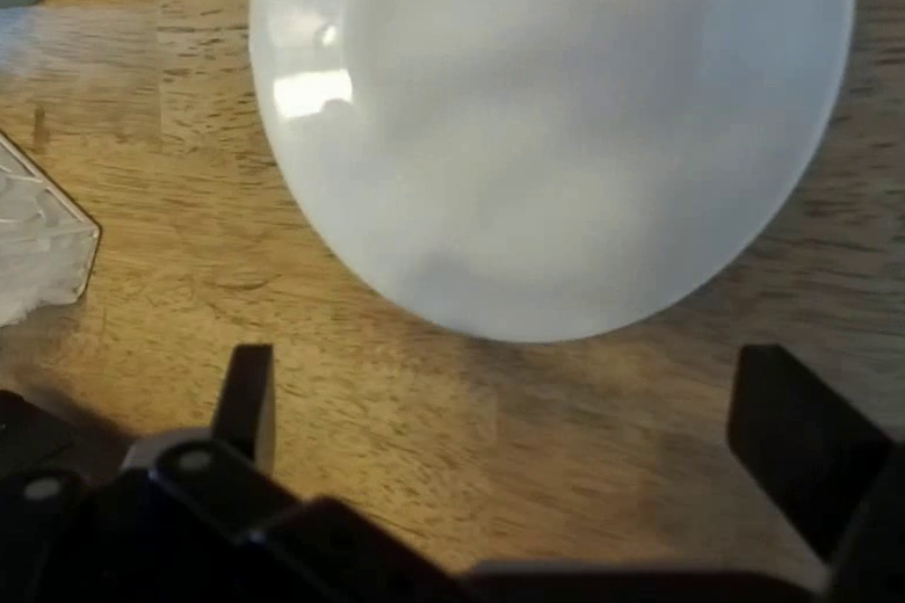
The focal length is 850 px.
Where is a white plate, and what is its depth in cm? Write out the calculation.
Position in the image: (554, 12)
Endpoints: (258, 93), (835, 93)
Size in the image = 835 - 258 = 577 px
True size ≈ 16.8 cm
Distance = focal length × true size / size in the image = 850 × 16.8 / 577 = 24.7 cm
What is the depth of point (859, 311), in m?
0.205
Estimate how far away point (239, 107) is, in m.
0.315
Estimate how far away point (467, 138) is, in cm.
25.4
